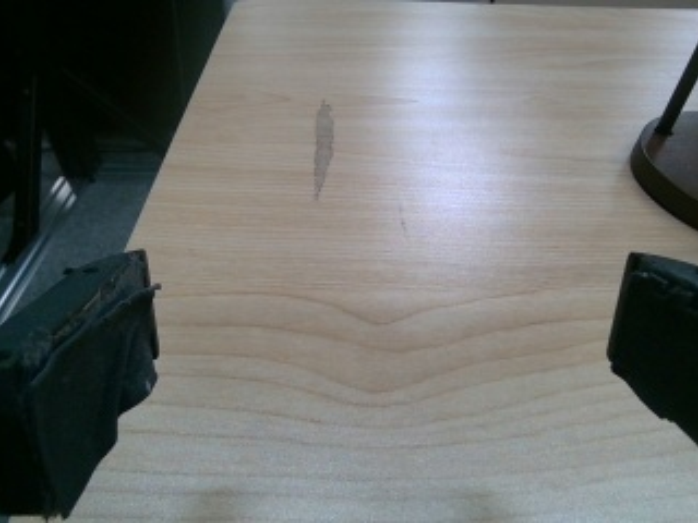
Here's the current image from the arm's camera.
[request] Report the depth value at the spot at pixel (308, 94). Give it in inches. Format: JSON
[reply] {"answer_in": 10.7}
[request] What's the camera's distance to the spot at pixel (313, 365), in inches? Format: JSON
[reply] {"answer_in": 5.6}
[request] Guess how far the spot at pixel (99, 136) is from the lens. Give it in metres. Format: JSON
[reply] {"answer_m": 1.361}
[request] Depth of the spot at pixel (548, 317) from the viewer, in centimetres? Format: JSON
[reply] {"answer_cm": 16.1}
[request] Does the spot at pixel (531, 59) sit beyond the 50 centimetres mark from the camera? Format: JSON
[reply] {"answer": false}
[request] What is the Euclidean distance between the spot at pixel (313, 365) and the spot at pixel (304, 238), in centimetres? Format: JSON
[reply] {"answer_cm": 5.8}
